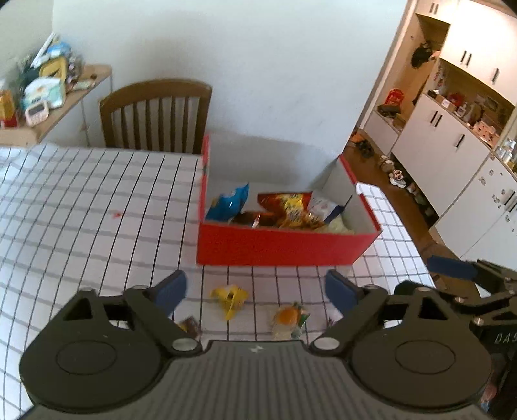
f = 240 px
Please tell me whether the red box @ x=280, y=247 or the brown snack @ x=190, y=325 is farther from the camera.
the red box
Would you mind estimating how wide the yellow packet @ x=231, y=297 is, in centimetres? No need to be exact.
~4 centimetres
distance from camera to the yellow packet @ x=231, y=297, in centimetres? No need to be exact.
~30 centimetres
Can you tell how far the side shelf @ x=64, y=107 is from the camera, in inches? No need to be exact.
~22 inches
